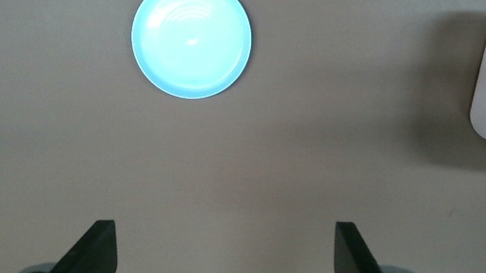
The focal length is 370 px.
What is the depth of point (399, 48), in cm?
58.9
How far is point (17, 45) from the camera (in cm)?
59.8
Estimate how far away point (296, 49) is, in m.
0.593
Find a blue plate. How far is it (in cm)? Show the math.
Location: (191, 26)
Edges: (132, 37), (250, 37)
Span in the image = 250 − 132 = 118 px
Actual span ≈ 18.5 cm
Distance from the camera = focal length × actual span / span in the image = 370 × 18.5 / 118 = 58.0 cm
